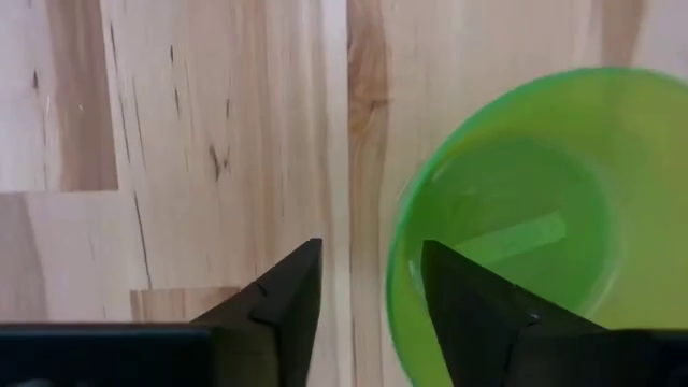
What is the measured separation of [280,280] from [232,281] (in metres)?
0.078

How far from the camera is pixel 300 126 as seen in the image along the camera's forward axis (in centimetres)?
13.9

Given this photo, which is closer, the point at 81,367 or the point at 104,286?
the point at 81,367

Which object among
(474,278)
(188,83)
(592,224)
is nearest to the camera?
(474,278)

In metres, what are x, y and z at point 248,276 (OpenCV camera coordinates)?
(-0.041, 0.034, 0.146)

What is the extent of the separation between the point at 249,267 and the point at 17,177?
0.096 metres

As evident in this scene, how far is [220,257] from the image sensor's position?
5.66 inches

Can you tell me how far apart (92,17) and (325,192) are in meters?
0.109

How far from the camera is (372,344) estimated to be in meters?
0.153

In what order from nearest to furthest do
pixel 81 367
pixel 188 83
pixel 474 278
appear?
pixel 81 367, pixel 474 278, pixel 188 83

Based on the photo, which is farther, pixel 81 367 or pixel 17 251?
pixel 17 251

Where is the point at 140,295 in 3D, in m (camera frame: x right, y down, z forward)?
(-0.086, 0.041, 0.143)

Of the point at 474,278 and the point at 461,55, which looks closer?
the point at 474,278

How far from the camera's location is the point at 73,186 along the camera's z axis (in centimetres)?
13.6

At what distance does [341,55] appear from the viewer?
137 millimetres

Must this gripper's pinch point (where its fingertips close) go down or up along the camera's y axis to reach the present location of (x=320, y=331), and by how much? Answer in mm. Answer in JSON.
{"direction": "down", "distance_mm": 39}

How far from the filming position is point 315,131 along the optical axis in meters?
0.140

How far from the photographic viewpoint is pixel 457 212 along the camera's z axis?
150mm

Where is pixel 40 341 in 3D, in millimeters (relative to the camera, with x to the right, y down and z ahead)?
(-31, 15, 35)

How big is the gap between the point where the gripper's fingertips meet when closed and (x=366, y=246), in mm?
38

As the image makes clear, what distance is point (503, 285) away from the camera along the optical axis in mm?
73

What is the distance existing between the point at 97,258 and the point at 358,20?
14.2 cm

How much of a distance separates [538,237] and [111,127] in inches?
7.24

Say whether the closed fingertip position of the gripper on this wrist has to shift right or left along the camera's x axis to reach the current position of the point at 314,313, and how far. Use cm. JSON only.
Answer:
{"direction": "left", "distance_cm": 1.9}

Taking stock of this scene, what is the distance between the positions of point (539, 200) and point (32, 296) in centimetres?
21.7

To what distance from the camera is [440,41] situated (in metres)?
0.139

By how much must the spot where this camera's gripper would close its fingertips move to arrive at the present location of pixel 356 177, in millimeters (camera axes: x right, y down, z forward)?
(-6, -27, 34)
